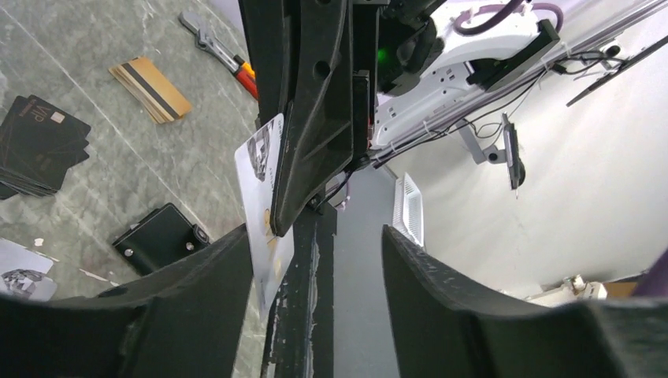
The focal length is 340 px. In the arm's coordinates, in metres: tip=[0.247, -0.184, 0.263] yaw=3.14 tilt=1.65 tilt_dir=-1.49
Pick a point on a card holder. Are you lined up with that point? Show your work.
Card holder: pixel (163, 239)
Spot straight below the gripper: (276, 255)
Offset right in the picture ≈ 0.012 m, ignoring height (the point only appears left of the landing spot because of the viewpoint)
Offset up in the picture ≈ 0.122 m
Picture right, in the arm's axes = (cos(yaw), sin(yaw)) = (cos(3.14), sin(3.14)) = (-1.000, 0.002)
Picture up, in the arm's axes = (-sin(yaw), cos(yaw)) = (-0.002, -1.000)
Move = offset right × picture right + offset up × picture up = 0.012 × (-1.000, 0.002) + 0.122 × (-0.002, -1.000) = (-0.012, -0.122) m
New position = tip + move = (0.247, -0.184) + (-0.012, -0.122) = (0.235, -0.306) m
Length of the move = √((-0.012)² + (-0.122)²) = 0.123 m
Lined up (within 0.02 m)? 0.123 ≥ 0.02, so no
